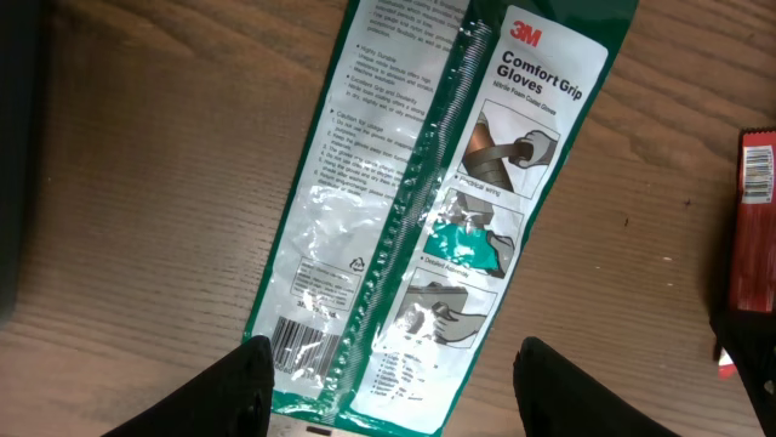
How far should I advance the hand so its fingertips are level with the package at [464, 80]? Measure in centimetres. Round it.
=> ~14 cm
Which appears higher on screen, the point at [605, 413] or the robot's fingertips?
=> The robot's fingertips
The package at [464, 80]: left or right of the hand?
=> Right
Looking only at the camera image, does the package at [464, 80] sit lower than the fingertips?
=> No
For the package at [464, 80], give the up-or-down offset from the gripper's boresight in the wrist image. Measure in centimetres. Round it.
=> Up by 5 cm
